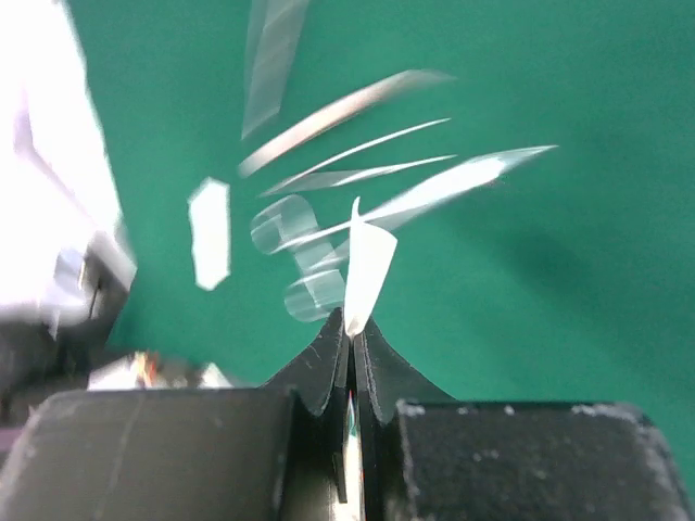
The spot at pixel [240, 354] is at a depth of 33.5 cm.
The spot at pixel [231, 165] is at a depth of 26.6 cm.
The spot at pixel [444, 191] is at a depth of 18.5 cm.
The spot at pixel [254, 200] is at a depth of 26.4 cm.
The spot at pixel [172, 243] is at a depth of 34.4 cm.
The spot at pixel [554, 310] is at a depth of 17.4 cm.
